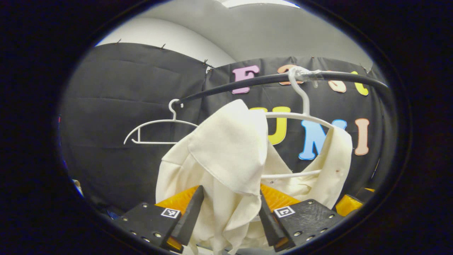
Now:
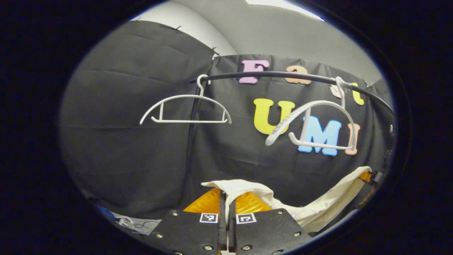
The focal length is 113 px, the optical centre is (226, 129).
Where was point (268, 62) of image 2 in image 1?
[258, 67]
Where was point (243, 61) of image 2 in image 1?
[234, 71]
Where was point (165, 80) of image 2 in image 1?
[159, 101]
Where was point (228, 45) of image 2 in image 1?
[224, 54]
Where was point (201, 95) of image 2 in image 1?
[174, 119]
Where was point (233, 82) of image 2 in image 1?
[226, 94]
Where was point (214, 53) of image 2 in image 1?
[207, 66]
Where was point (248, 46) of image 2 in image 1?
[243, 53]
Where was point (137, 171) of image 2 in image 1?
[142, 184]
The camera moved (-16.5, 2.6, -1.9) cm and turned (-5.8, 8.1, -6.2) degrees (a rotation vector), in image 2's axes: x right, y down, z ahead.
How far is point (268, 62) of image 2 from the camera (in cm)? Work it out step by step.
Match in image 1: (258, 67)
Lens distortion: too large to triangulate
Depth by eye ≈ 89.1 cm
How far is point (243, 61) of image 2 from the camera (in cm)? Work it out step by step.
Match in image 1: (234, 71)
Lens distortion: too large to triangulate
Depth by eye ≈ 99.4 cm
